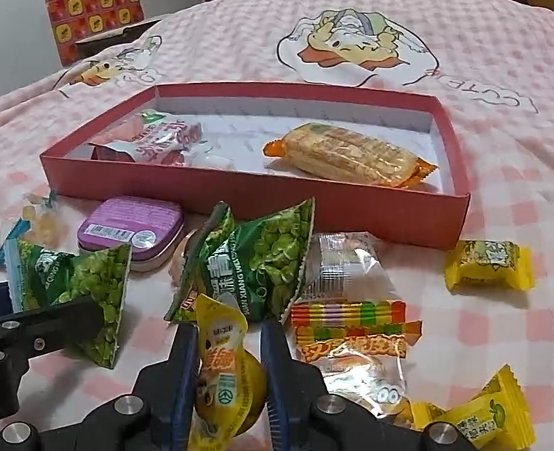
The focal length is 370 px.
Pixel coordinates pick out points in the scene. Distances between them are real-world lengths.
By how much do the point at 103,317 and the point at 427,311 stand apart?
144 millimetres

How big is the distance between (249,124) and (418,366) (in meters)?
0.255

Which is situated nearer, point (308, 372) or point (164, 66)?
point (308, 372)

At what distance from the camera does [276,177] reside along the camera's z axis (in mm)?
181

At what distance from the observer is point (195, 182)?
198 millimetres

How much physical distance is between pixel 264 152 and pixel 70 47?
2.111m

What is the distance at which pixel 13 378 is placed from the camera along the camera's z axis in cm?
8.0

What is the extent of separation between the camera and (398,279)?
172 mm

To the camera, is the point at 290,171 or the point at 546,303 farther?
the point at 290,171

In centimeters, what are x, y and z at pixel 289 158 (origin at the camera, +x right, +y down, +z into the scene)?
(0.8, -4.5, 24.8)

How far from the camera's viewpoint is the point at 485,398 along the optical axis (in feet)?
0.348

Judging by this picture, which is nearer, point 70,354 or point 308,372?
point 308,372

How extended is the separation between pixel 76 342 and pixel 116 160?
0.418 feet

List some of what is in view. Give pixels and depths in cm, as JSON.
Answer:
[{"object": "yellow jelly cup", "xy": [226, 375], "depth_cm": 9.6}]

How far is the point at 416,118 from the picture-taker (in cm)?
30.4

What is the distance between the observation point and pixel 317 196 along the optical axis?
0.594 ft

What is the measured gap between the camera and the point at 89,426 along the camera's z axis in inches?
2.45

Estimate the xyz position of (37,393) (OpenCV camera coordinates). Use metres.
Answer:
(-0.101, 0.072, 0.123)
